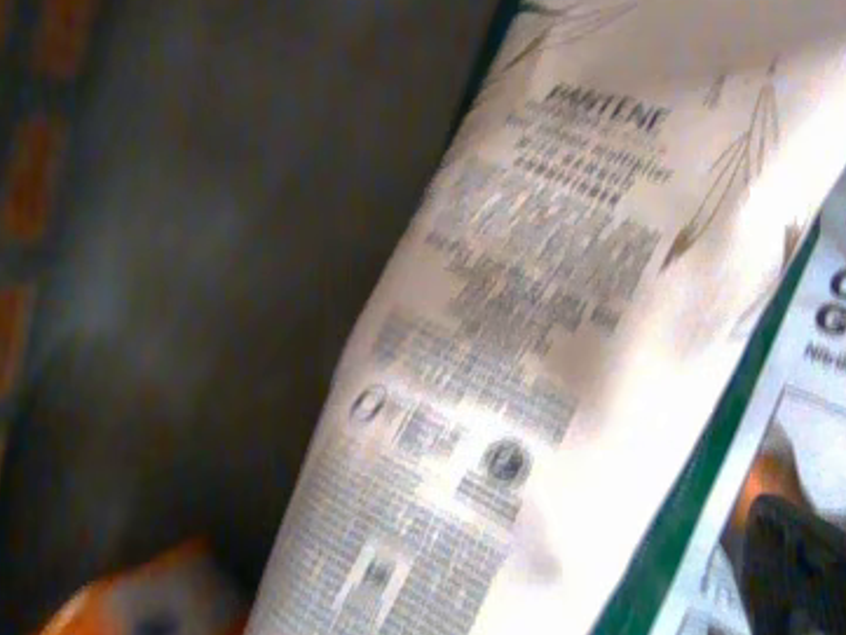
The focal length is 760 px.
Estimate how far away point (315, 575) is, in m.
0.13
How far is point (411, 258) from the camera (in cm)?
13.9
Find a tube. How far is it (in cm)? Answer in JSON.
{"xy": [706, 57], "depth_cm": 12.9}
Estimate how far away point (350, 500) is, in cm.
13.2
